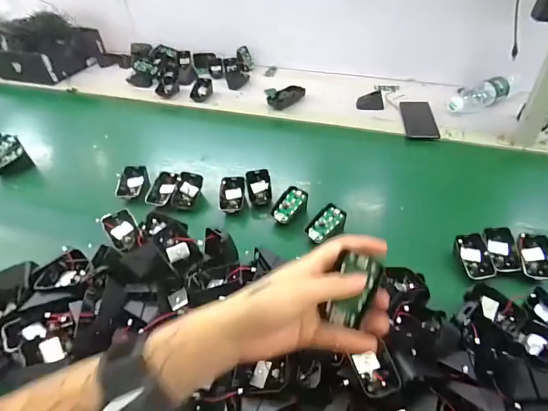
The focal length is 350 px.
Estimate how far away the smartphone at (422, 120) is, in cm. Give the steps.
Opposite edges: (399, 102), (440, 138)
Physical size parallel to the image plane ≈ 12.7 cm
Apparent size = √((440 - 399)² + (138 - 102)²) = 55 px
Distance = focal length · physical size / apparent size = 350 · 12.7 / 55 = 80.8 cm
